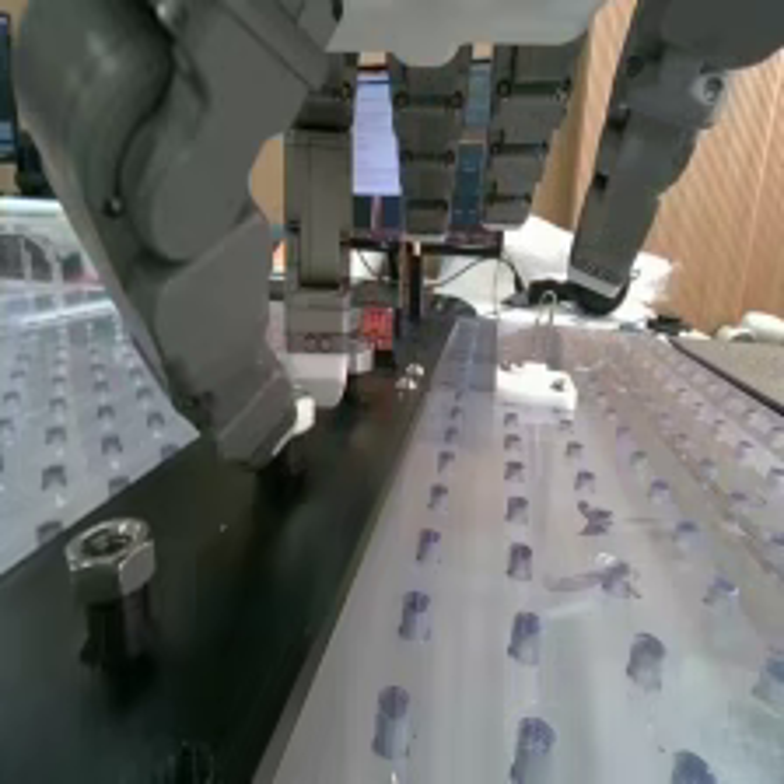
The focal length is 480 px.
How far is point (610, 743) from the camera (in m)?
0.079
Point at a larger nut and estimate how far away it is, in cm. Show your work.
Location: (113, 558)
Endpoints: (101, 527), (124, 597)
Size in the image = sqrt((124 - 101)^2 + (597 - 527)^2) = 74 px
Real size ≈ 1.3 cm
Distance = focal length * real size / size in the image = 480 * 1.3 / 74 = 8.4 cm
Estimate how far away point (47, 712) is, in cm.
7.1
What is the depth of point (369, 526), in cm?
12.2
